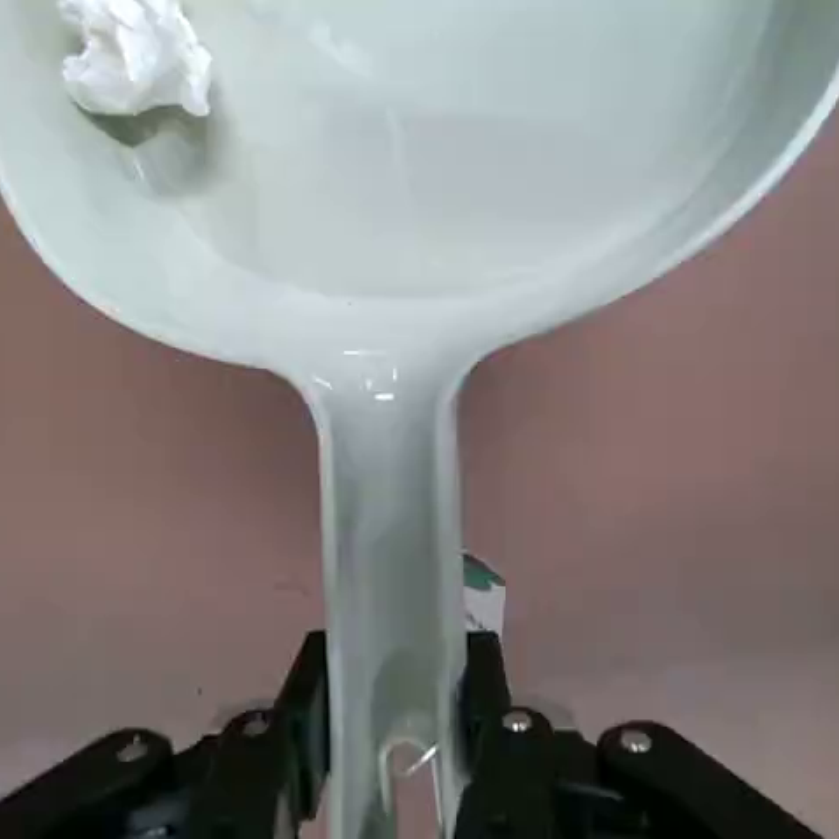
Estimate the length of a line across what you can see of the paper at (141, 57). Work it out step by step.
True size ≈ 3.8 cm
Edges: (69, 57), (209, 57)
Size in the image = 209 - 69 = 140 px
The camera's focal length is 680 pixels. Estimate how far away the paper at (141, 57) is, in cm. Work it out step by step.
Depth = focal length · true size / size in the image = 680 · 3.8 / 140 = 18.5 cm
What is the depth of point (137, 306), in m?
0.153
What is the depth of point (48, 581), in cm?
43.0
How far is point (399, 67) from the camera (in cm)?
19.0
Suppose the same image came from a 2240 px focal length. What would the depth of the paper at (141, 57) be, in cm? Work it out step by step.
Depth = focal length · true size / size in the image = 2240 · 3.8 / 140 = 60.8 cm
